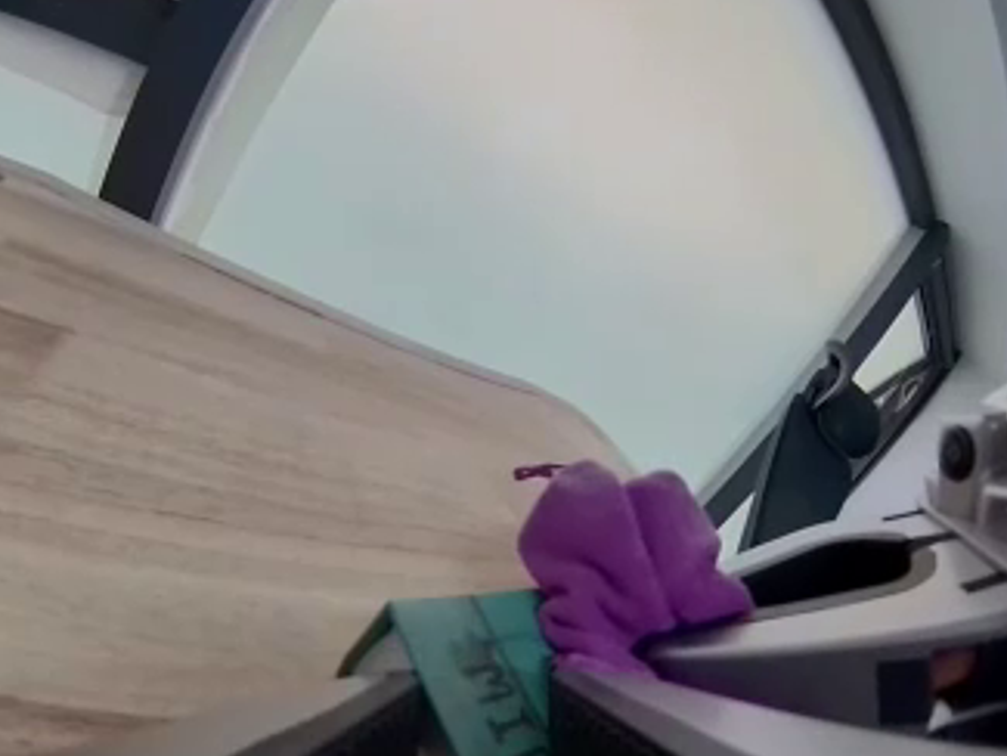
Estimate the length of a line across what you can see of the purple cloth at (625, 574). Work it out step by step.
Actual size ≈ 5.5 cm
Edge pixels: (571, 465), (655, 634)
Size in pixels = √((655 - 571)² + (634 - 465)²) = 189 px
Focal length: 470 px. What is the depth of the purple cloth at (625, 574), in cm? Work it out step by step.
Distance = focal length · actual size / size in pixels = 470 · 5.5 / 189 = 13.7 cm
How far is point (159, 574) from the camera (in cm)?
11.5
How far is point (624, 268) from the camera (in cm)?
86.2
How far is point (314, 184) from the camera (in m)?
0.624
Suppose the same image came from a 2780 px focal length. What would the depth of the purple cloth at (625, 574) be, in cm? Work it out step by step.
Distance = focal length · actual size / size in pixels = 2780 · 5.5 / 189 = 80.9 cm
